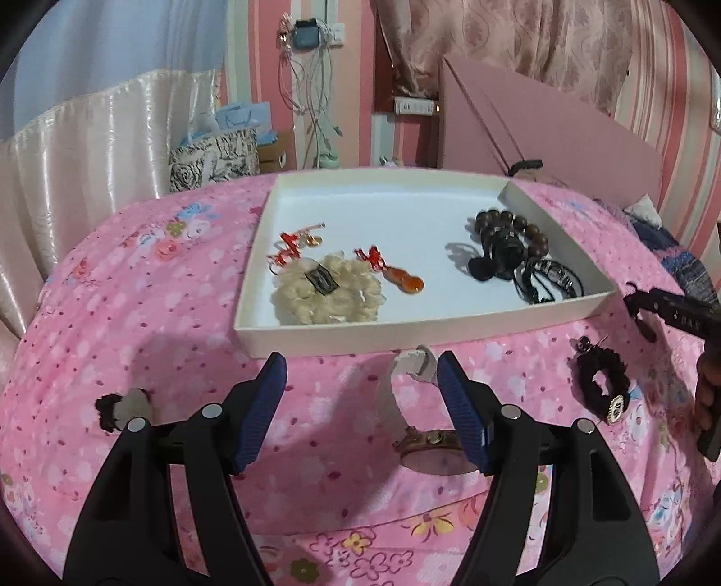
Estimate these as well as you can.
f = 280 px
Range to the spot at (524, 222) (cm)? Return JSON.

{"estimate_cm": 29.4}

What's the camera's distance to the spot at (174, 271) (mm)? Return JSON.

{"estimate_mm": 229}

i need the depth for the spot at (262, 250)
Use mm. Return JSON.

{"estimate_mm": 228}

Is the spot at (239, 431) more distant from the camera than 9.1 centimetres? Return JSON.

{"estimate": false}

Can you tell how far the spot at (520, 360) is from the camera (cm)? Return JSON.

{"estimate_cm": 17.6}

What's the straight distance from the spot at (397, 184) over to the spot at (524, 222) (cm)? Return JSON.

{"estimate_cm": 17.1}

